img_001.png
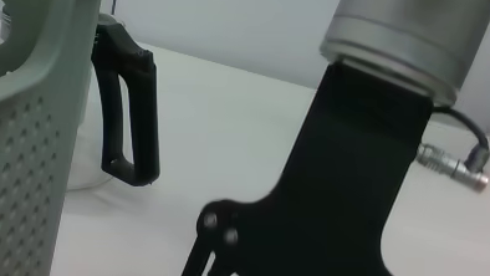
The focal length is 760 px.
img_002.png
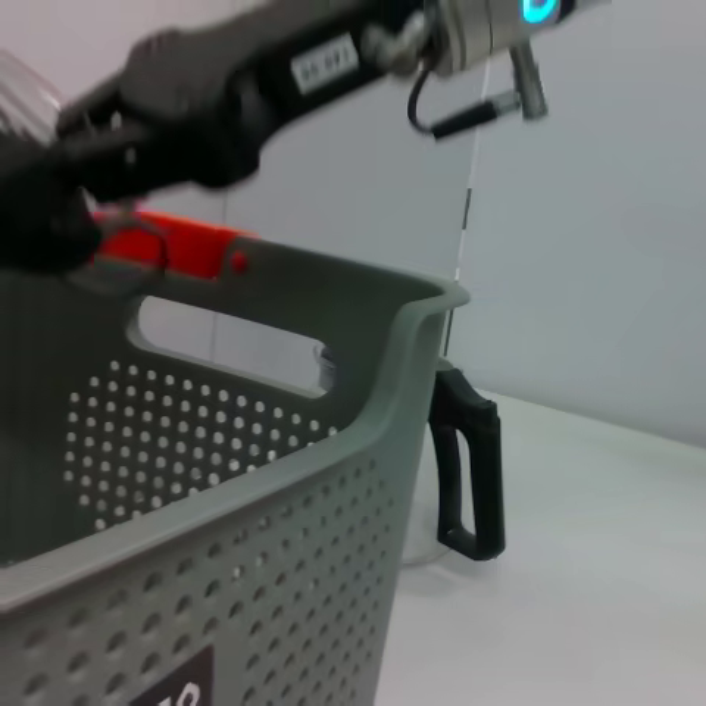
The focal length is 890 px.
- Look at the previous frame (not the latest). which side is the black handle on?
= left
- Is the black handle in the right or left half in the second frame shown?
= right
